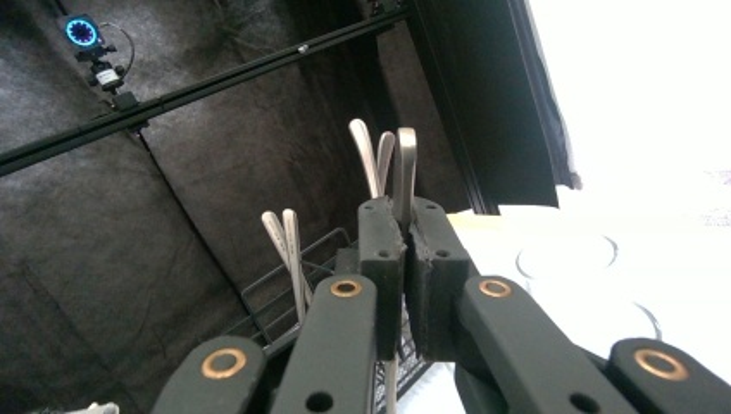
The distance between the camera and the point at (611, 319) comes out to 23.1 centimeters.
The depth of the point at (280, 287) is 125.3 centimeters.
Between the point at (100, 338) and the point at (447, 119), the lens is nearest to the point at (100, 338).
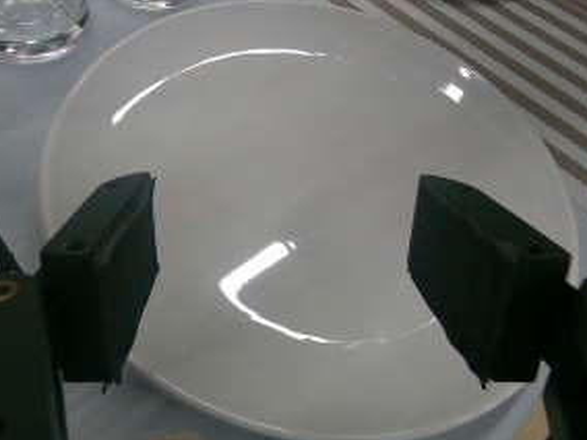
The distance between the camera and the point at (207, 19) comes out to 21.2 centimeters.
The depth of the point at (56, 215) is 14.7 centimeters.
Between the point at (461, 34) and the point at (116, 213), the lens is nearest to the point at (116, 213).
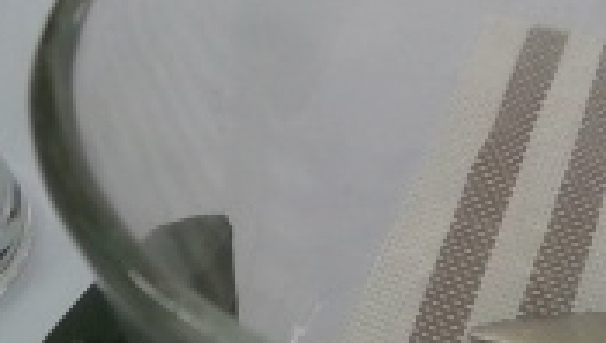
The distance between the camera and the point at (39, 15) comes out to 26.1 centimeters.
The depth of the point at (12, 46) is 25.1 centimeters.
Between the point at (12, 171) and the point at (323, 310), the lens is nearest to the point at (323, 310).
